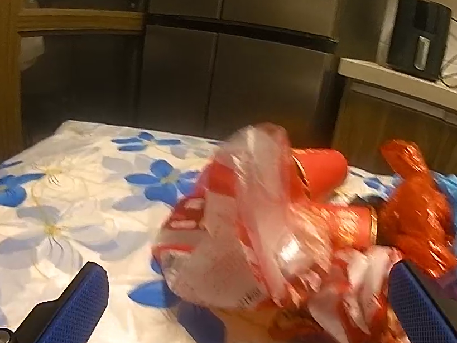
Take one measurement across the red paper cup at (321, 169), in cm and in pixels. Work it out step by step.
Actual size ≈ 5.4 cm
Edge pixels: (317, 149), (328, 194)
Size in the image = √((328 - 317)² + (194 - 149)²) = 46 px
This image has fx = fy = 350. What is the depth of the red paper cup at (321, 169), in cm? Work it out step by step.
Distance = focal length · actual size / size in the image = 350 · 5.4 / 46 = 41.1 cm
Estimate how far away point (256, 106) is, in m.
1.019
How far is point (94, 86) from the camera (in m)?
1.229
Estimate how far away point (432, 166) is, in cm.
91.6
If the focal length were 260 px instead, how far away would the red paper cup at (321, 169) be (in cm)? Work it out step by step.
Distance = focal length · actual size / size in the image = 260 · 5.4 / 46 = 30.5 cm
